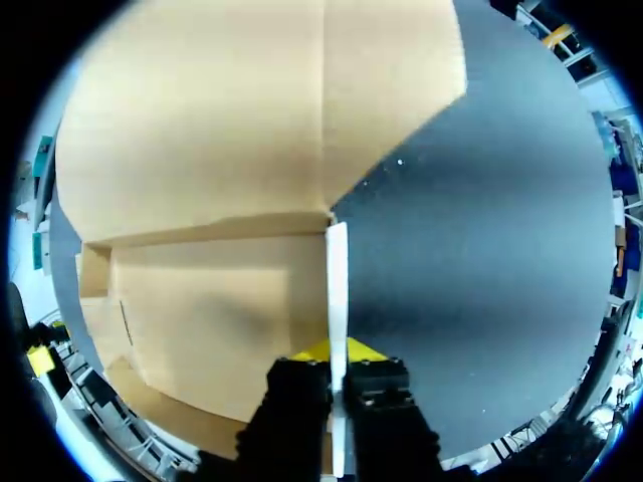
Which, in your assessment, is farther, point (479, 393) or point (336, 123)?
point (479, 393)

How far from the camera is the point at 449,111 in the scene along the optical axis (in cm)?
9.4

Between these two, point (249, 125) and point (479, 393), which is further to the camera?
point (479, 393)

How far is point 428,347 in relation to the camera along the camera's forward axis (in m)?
0.11

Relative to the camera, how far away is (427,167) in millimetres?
99

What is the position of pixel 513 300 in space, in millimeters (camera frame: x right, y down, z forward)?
(124, 30, 106)

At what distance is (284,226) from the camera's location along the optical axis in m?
0.10

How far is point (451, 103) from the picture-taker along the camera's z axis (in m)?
0.09

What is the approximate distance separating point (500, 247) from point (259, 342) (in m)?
0.15

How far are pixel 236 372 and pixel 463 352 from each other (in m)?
0.15

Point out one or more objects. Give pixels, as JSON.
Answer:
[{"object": "white-edged side wall", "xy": [338, 291]}]

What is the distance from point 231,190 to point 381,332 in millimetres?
111

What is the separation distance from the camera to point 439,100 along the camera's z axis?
9.3 cm

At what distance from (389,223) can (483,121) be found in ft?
0.35

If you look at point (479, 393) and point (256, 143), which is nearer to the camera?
point (256, 143)

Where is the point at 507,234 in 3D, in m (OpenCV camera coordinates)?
(0.110, -0.015, 0.102)

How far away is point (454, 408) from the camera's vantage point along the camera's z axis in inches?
4.57

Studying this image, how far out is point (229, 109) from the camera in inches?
3.59
